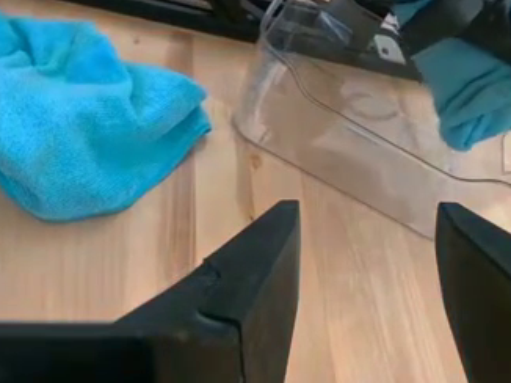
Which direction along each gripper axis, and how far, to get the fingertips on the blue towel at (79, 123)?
Left by 0.164 meters, down by 0.050 meters, forward by 0.199 meters

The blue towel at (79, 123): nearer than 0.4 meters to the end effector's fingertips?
Yep

